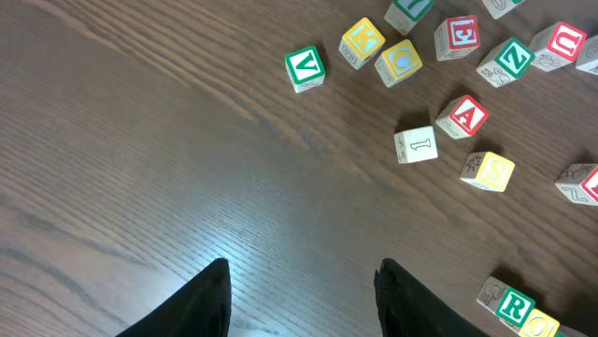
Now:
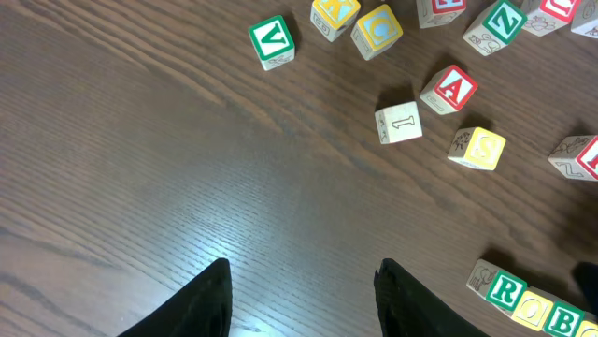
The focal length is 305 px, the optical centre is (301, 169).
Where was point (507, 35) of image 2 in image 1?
[517, 70]
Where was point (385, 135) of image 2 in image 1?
[403, 155]
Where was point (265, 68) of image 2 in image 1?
[296, 91]
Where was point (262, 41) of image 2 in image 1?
[296, 67]
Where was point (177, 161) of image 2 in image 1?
[212, 171]
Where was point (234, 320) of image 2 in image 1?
[254, 322]
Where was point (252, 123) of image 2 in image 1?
[282, 139]
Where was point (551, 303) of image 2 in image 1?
[557, 323]
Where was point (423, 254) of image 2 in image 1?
[435, 268]
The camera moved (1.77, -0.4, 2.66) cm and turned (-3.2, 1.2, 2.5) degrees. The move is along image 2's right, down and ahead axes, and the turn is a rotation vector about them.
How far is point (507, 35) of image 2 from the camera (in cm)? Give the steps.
Same point in image 1: (517, 70)
Lens distortion: small
Corrected for the turn = (517, 70) rotated by (3.2, -1.2, -2.5) degrees = (507, 43)
Shift in y = 43 - 35 = 8 px, too small to triangulate
Depth by eye: about 25.4 cm
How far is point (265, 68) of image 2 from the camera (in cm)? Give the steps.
Same point in image 1: (296, 91)
Lens distortion: small
Corrected for the turn = (296, 91) rotated by (3.2, -1.2, -2.5) degrees = (286, 73)
Shift in x = 286 - 265 = 21 px
Pixels from centre = 286 - 301 = -15 px
Depth = (focal length * move right - pixels from centre * move ahead) / shift = (305 * 1.77 - (-15) * 2.66) / 21 = (539.85 - (-39.9)) / 21 = 579.75 / 21 = 27.6 cm
